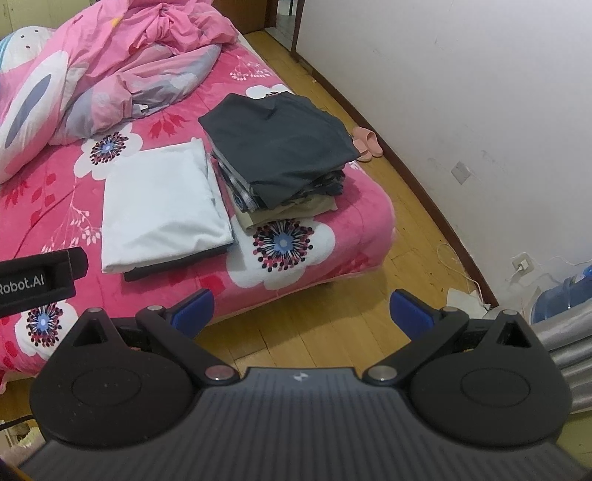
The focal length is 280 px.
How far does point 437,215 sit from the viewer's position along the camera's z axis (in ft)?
4.260

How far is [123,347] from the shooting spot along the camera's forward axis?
0.058 meters

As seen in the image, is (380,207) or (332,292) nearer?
(380,207)

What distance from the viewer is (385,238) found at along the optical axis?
0.673 metres

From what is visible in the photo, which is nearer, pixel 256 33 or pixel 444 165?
pixel 444 165

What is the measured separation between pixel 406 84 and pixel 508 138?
566 millimetres

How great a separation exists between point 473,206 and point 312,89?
4.206ft

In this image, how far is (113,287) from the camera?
0.461m

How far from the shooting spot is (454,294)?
1.122m

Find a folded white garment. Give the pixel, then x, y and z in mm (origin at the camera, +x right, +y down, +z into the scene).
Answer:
(163, 207), at (-248, -44, 454)

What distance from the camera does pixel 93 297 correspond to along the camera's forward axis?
44.1 centimetres

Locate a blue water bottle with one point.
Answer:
(566, 292)

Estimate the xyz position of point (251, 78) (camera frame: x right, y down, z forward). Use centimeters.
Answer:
(-17.9, -54.6, 87.0)

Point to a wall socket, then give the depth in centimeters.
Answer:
[522, 265], 87.6 centimeters

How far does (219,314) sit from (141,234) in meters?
0.246

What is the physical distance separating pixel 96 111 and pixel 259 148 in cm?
55.3

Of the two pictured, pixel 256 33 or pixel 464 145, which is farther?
pixel 256 33

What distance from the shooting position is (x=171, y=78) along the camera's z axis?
2.376 feet

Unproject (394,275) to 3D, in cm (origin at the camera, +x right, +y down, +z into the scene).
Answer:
(39.9, 18.3, 113.9)

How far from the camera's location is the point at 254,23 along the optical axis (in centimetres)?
203.4
